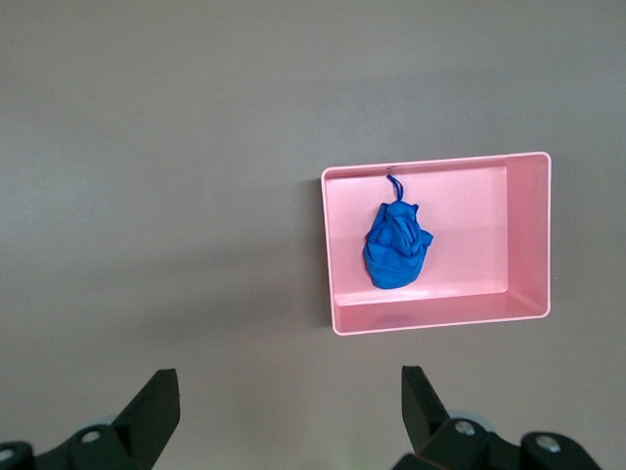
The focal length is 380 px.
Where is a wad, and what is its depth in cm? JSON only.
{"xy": [395, 247], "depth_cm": 59.6}
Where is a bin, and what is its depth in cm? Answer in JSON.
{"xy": [528, 235], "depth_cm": 57.6}
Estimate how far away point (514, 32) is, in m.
0.58
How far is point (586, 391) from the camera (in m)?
0.67
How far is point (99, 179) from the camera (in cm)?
60.4
